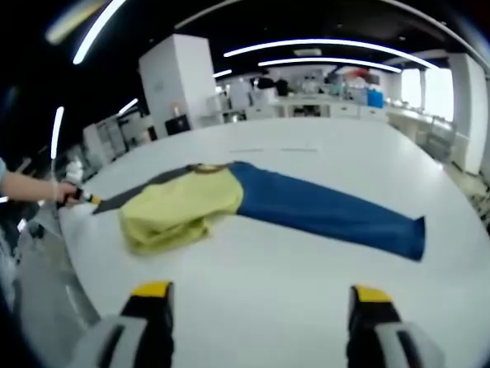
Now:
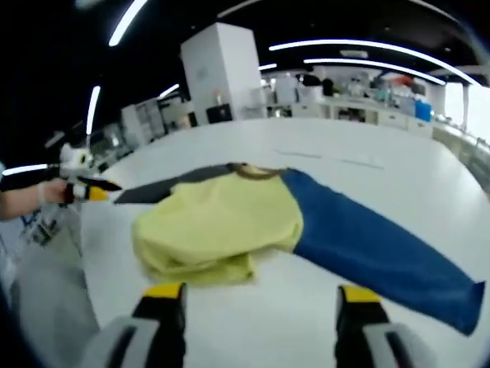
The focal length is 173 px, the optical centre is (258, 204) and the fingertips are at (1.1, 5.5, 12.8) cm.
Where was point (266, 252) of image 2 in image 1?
[217, 216]
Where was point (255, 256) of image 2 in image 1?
[209, 219]
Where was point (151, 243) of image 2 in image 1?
[135, 219]
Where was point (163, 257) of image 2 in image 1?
[145, 230]
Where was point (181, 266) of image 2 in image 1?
[158, 234]
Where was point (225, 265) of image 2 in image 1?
[189, 228]
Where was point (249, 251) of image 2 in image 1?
[204, 215]
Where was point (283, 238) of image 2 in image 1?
[227, 206]
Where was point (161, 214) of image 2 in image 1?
[137, 204]
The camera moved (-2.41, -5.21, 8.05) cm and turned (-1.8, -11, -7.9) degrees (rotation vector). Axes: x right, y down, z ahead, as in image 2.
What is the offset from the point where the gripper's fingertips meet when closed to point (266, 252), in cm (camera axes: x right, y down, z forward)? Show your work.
Same point in image 1: (217, 216)
Lens distortion: small
Corrected for the turn = (217, 216) rotated by (1.8, 11, 7.9) degrees = (250, 207)
Shift in y = 207 - 252 = -45 px
Pixels from centre = 207 - 204 = 3 px
Depth = (focal length * move down - pixels from centre * move ahead) / shift = (173 * (-5.21) - 3 * 8.05) / (-45) = (-901.33 - 24.15) / (-45) = -925.48 / (-45) = 20.6 cm
Right of the camera ~ 1.1 cm
Down from the camera ~ 6.0 cm
From the fingertips = (right, down, depth) - fingertips = (1.1, 6.0, 20.6) - (1.1, 5.5, 12.8) = (0.0, 0.5, 7.8) cm
Between the fingers? no
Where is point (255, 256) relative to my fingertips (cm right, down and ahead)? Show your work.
Same point in image 1: (209, 219)
Lens distortion: small
Corrected for the turn = (209, 219) rotated by (1.8, 11, 7.9) degrees = (242, 209)
Shift in y = 209 - 256 = -47 px
Pixels from centre = 209 - 204 = 5 px
Depth = (focal length * move down - pixels from centre * move ahead) / shift = (173 * (-5.21) - 5 * 8.05) / (-47) = (-901.33 - 40.25) / (-47) = -941.58 / (-47) = 20.0 cm
Right of the camera ~ -0.4 cm
Down from the camera ~ 6.3 cm
From the fingertips = (right, down, depth) - fingertips = (-0.4, 6.3, 20.0) - (1.1, 5.5, 12.8) = (-1.5, 0.8, 7.2) cm
Between the fingers? no
